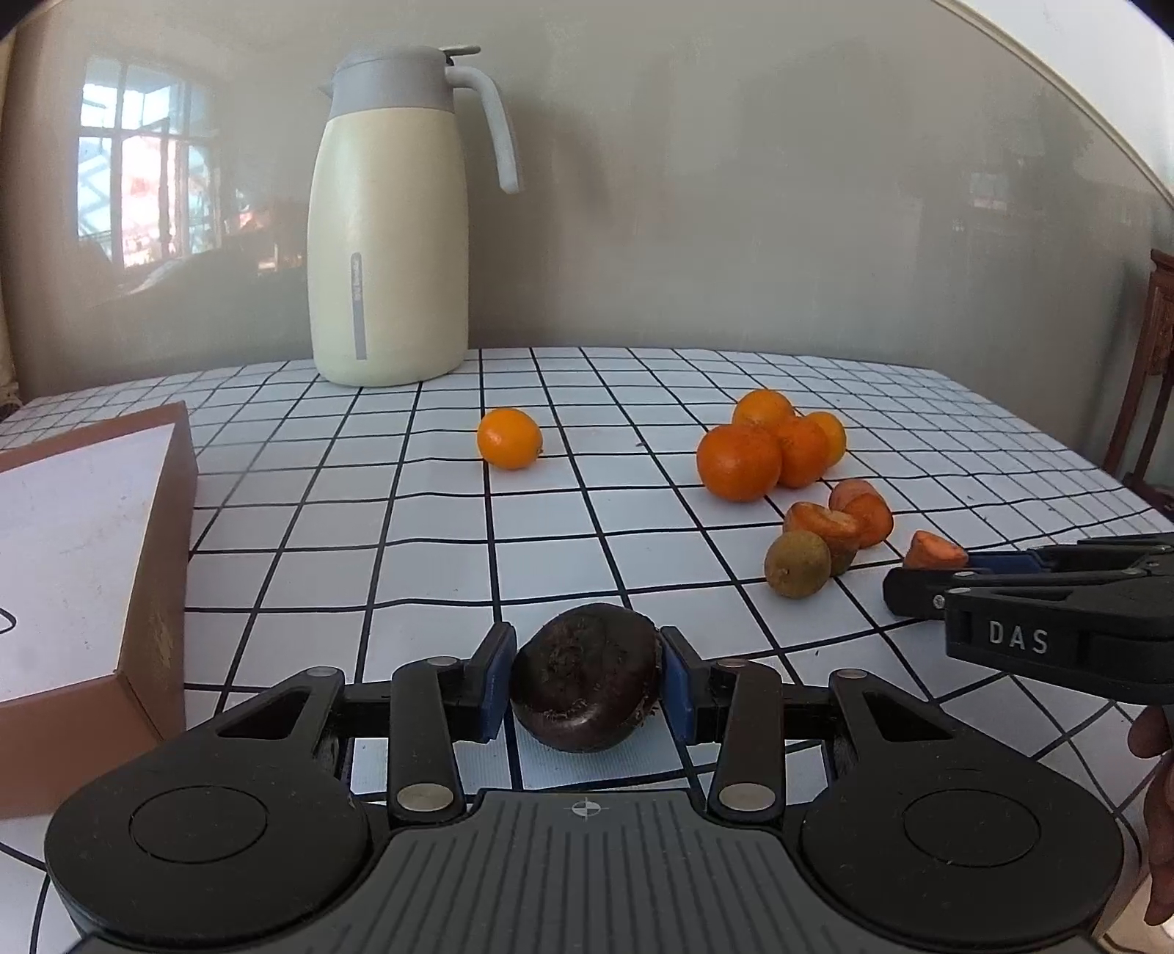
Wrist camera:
In real life, the one that is shorter in length out of the small brown round fruit at pixel (797, 564) and the orange at pixel (739, 461) is the small brown round fruit.
toward the small brown round fruit at pixel (797, 564), the camera-relative depth direction for the cream thermos jug: closer
direction to move the orange at pixel (739, 461) to reach the cream thermos jug, left or right: left
The horizontal direction the small brown round fruit at pixel (797, 564) must move in the image to reach the cream thermos jug is left.
The answer for where the orange at pixel (739, 461) is vertically in the image relative to the cream thermos jug is down.
